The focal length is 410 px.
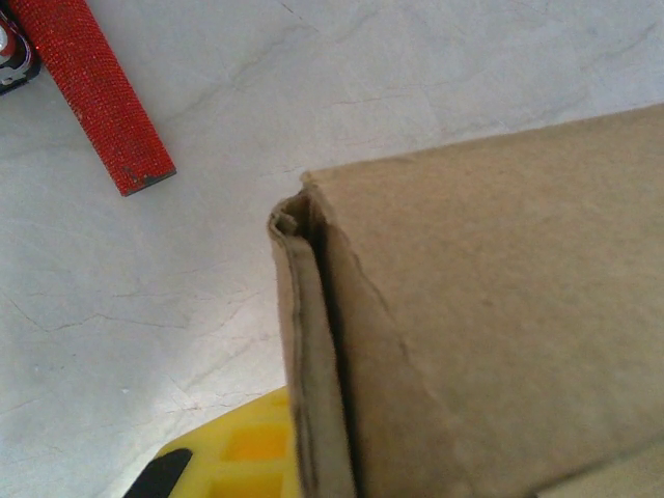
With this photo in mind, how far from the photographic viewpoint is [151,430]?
1.025ft

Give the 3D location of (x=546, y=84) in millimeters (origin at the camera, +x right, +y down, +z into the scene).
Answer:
(195, -147, 358)

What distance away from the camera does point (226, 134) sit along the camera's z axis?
294 mm

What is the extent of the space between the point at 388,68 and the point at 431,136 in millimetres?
64

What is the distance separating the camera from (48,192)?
26.9cm

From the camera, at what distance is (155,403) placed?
1.017 ft

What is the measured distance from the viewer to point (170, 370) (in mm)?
309

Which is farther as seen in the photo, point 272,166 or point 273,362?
point 273,362

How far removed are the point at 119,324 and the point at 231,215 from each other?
0.372 ft

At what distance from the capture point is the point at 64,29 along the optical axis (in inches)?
8.89

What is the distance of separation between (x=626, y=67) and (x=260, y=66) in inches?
13.41

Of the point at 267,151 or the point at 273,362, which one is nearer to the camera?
the point at 267,151

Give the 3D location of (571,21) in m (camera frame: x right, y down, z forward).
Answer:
(0.215, -0.201, 0.354)

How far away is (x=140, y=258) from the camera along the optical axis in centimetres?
29.1

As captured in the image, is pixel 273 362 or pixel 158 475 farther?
pixel 273 362

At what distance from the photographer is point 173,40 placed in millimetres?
275

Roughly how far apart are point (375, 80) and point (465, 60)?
8.2 centimetres
